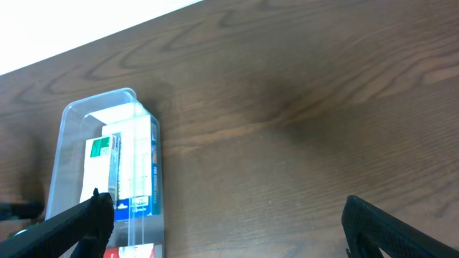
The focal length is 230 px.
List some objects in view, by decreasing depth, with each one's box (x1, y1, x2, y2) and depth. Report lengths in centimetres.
black plastic object: [0, 201, 44, 221]; 41.7 cm
clear plastic bin: [46, 88, 165, 258]; 39.7 cm
white green box: [80, 133, 120, 208]; 37.6 cm
white blue box: [102, 115, 161, 221]; 36.5 cm

